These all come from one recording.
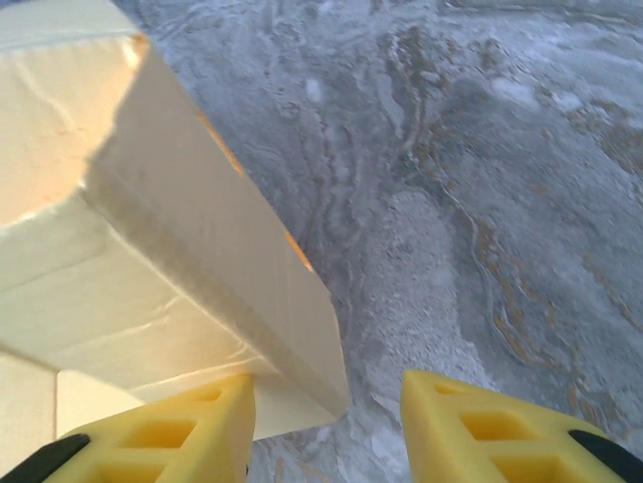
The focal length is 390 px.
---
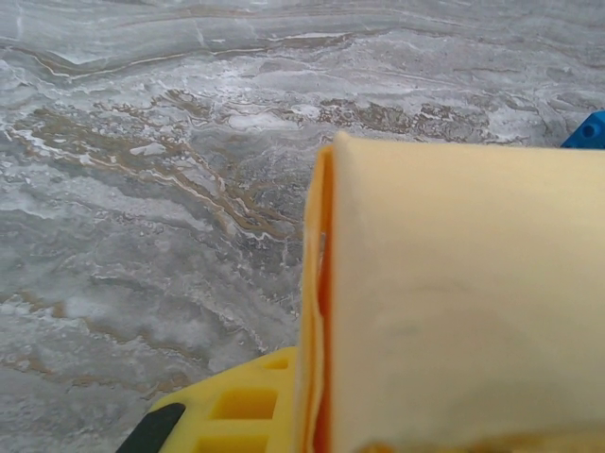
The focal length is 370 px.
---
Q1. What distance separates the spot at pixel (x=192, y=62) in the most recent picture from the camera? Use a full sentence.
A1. The camera sees the spot at pixel (x=192, y=62) in the most recent picture at a depth of 0.234 meters.

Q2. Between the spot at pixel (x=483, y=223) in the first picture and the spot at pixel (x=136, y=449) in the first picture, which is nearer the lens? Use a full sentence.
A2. Comparing the spot at pixel (x=136, y=449) in the first picture and the spot at pixel (x=483, y=223) in the first picture, the smaller distance from the camera belongs to the spot at pixel (x=136, y=449) in the first picture.

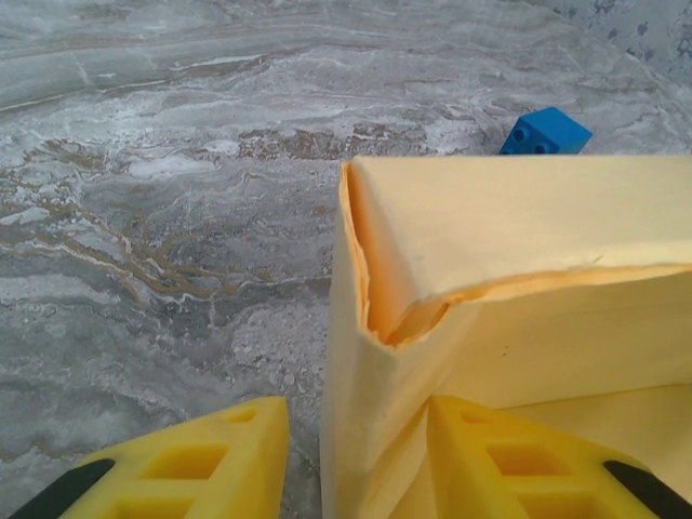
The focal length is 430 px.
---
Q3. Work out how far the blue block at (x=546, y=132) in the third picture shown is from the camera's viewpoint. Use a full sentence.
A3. By my estimate, the blue block at (x=546, y=132) in the third picture shown is 0.245 meters from the camera.

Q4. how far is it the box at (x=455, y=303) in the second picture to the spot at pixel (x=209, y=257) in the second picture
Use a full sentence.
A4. From the box at (x=455, y=303) in the second picture to the spot at pixel (x=209, y=257) in the second picture it is 0.115 meters.

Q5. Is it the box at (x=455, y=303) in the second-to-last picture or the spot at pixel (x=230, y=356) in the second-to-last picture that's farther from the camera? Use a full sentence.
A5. Comparing the spot at pixel (x=230, y=356) in the second-to-last picture and the box at (x=455, y=303) in the second-to-last picture, the more distant object is the spot at pixel (x=230, y=356) in the second-to-last picture.

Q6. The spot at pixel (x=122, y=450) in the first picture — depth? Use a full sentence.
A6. The spot at pixel (x=122, y=450) in the first picture lies at roughly 0.061 meters from the camera.

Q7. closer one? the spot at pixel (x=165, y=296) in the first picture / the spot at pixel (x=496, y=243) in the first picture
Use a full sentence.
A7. Between the spot at pixel (x=165, y=296) in the first picture and the spot at pixel (x=496, y=243) in the first picture, the lens is nearest to the spot at pixel (x=165, y=296) in the first picture.

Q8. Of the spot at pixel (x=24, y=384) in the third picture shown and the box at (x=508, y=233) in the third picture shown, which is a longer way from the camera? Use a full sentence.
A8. Between the spot at pixel (x=24, y=384) in the third picture shown and the box at (x=508, y=233) in the third picture shown, the more distant from the lens is the spot at pixel (x=24, y=384) in the third picture shown.

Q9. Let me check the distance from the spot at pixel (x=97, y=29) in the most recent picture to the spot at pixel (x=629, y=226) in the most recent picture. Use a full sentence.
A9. The distance of the spot at pixel (x=97, y=29) in the most recent picture from the spot at pixel (x=629, y=226) in the most recent picture is about 0.327 meters.

